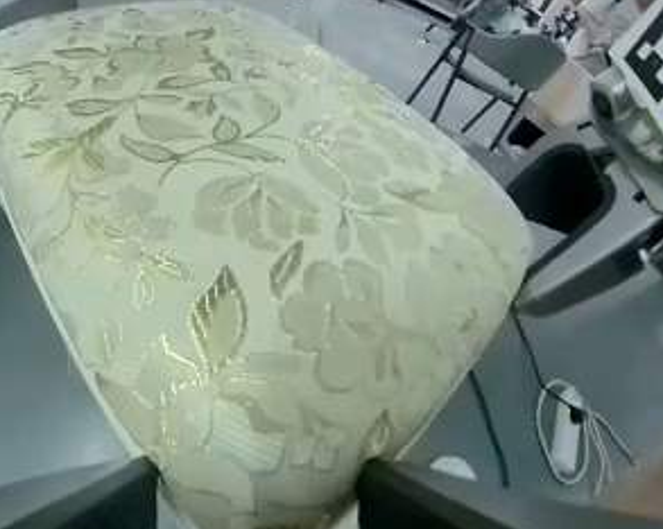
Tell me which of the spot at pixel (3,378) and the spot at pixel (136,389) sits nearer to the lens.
spot at pixel (136,389)
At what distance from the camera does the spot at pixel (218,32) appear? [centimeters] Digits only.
15.0
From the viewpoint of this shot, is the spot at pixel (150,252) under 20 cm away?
yes
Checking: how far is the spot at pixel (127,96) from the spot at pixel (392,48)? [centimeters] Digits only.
344.6
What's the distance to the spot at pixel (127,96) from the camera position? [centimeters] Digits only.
11.3
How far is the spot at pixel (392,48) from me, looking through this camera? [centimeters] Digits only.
291.5
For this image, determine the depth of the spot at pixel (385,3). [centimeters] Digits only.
447.6
